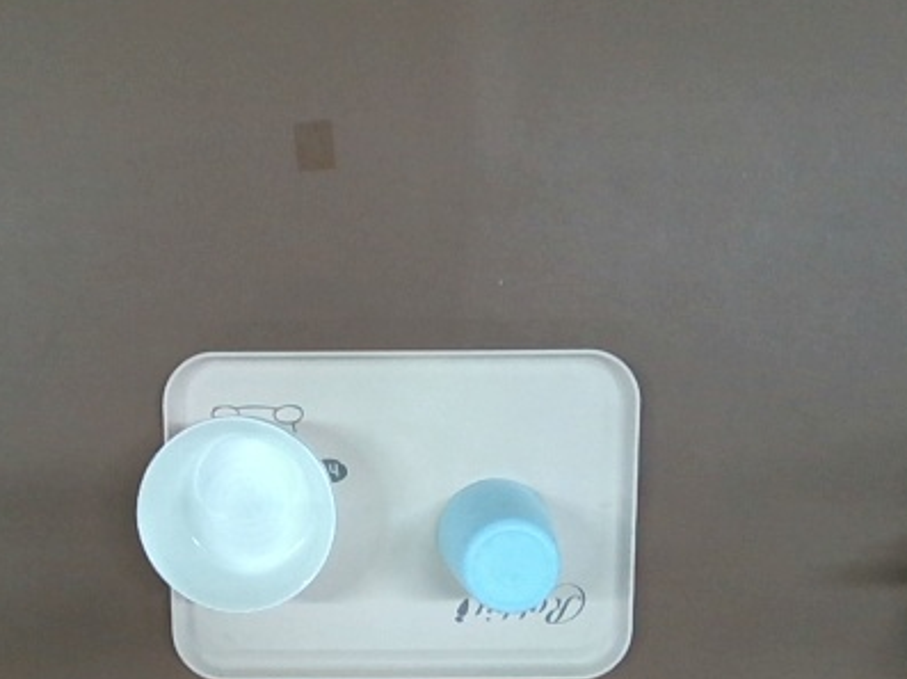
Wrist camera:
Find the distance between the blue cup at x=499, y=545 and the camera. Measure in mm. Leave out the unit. 500
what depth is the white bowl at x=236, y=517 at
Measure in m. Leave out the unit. 0.572
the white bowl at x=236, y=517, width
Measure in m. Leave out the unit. 0.119
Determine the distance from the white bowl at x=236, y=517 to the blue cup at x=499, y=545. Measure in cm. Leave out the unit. 17.4
